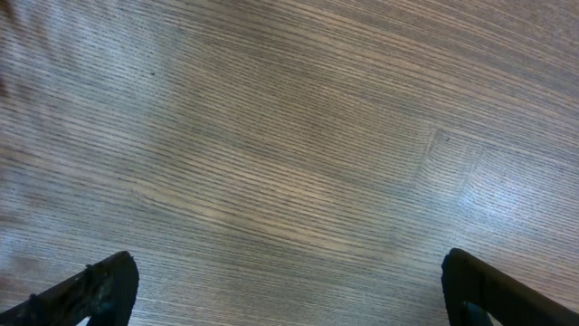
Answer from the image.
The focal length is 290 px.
The distance from the camera to the point at x=563, y=277 is 217 mm.
From where the picture was taken, the point at x=36, y=270 is about 169 mm away.
In this image, the depth of the point at x=262, y=81 is roughly 171 mm.
Measured in 3D, the distance from the point at x=263, y=45 to the point at x=128, y=216 is 127 mm.
